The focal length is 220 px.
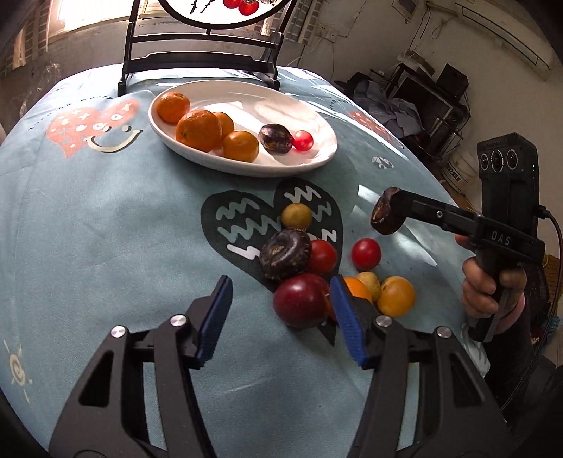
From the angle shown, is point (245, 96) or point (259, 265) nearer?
point (259, 265)

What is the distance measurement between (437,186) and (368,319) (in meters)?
0.503

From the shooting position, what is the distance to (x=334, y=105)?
0.470 m

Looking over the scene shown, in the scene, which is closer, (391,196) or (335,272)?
(391,196)

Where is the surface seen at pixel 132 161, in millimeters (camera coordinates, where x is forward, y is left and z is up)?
(182, 157, 65)

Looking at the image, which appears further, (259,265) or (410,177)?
(410,177)

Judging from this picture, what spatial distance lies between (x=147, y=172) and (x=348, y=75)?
4.976 feet

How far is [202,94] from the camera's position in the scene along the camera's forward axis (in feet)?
0.943

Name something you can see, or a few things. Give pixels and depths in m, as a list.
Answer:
- dark red plum [301,305]: 0.125 m
- red tomato [303,139]: 0.259 m
- passion fruit [275,138]: 0.236 m
- white oval plate [317,116]: 0.318 m
- light blue printed cloth [106,218]: 0.137 m

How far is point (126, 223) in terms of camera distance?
0.471ft

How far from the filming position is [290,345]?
0.135m

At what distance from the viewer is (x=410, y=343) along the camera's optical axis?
63 millimetres

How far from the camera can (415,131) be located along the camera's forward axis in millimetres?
938

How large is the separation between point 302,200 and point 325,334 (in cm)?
13.5

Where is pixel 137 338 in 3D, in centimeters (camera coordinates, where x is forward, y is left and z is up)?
(6.5, 5.9, -4.7)

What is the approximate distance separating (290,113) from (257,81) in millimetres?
204

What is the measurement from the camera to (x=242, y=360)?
119mm

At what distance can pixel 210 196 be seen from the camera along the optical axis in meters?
0.191
